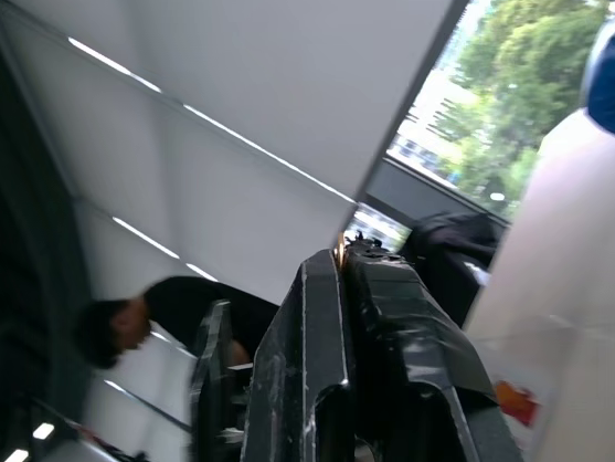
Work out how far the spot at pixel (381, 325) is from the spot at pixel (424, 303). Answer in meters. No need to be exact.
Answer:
approx. 0.01 meters
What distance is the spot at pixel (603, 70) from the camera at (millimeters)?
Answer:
approx. 295 millimeters
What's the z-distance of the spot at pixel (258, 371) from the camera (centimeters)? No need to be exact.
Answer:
approx. 6 centimeters
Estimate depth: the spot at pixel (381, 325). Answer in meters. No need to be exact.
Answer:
approx. 0.06 meters
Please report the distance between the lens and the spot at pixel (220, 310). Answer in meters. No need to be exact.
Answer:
approx. 0.27 meters
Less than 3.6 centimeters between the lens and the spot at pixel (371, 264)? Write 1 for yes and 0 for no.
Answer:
0
